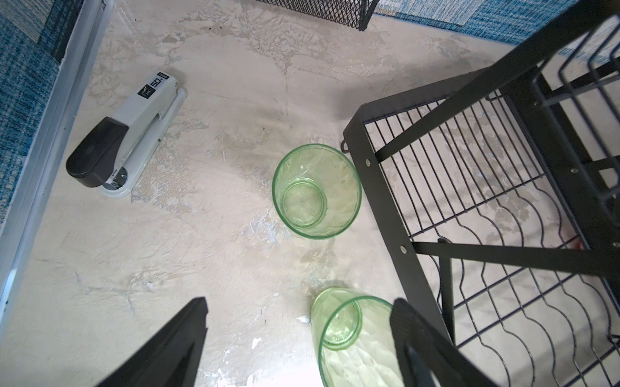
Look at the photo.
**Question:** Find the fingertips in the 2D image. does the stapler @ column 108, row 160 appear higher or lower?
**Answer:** higher

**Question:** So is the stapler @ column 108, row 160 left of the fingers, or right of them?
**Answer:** left

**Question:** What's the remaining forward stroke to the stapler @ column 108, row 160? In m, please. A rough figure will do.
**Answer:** 0.14

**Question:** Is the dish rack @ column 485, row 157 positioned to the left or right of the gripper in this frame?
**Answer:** right

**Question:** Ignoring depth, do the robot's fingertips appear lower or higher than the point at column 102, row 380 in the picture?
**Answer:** higher

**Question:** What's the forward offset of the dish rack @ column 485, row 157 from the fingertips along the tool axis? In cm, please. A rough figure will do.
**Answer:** 24

